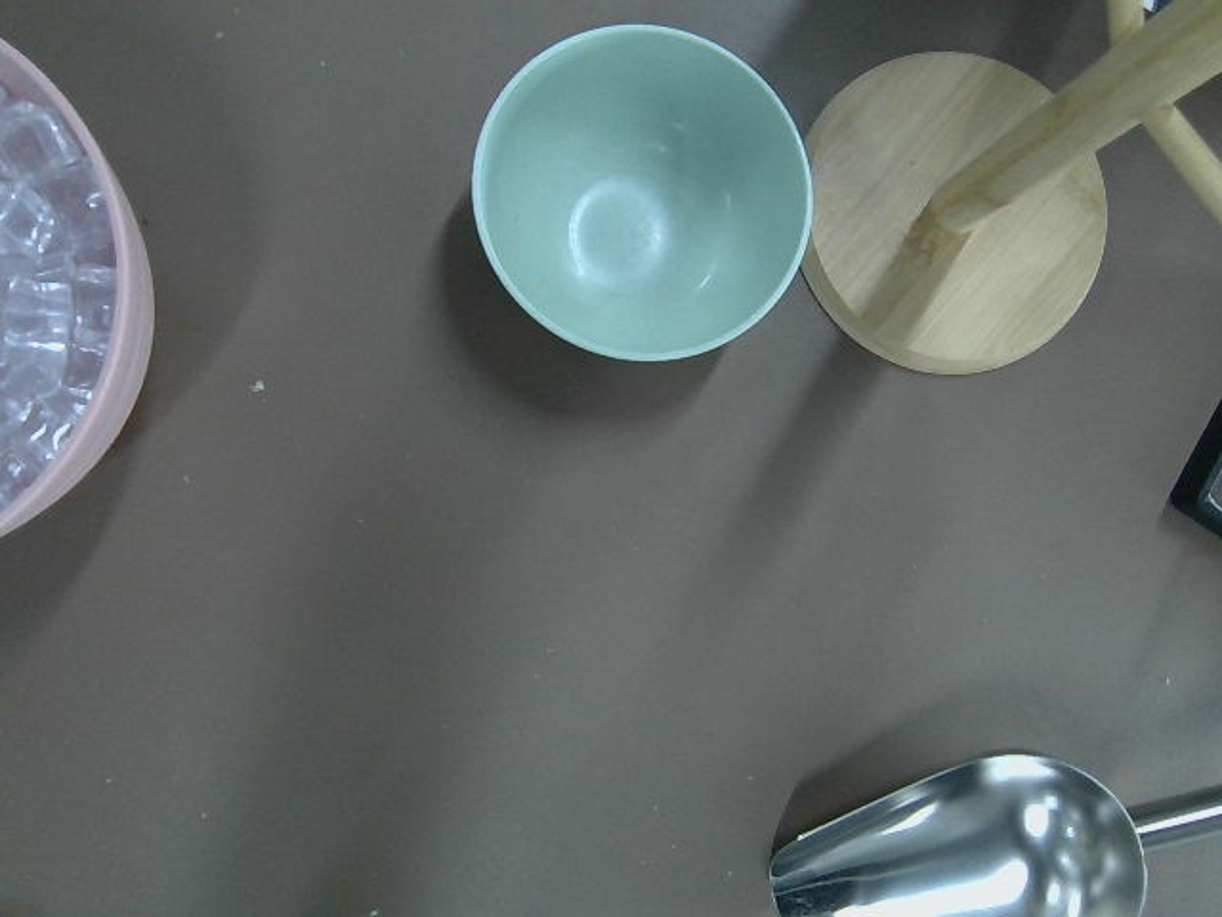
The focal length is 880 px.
1. If the image were cropped to keep only x >= width / 2, would the metal scoop located at (1003, 835) be cut out?
No
2. I want a half-size crop that excludes the wooden stand located at (957, 249). Which half do I discard, left or right?
Right
3. If I poke the wooden stand located at (957, 249) on its left side, will it slide toward the centre of the photo?
No
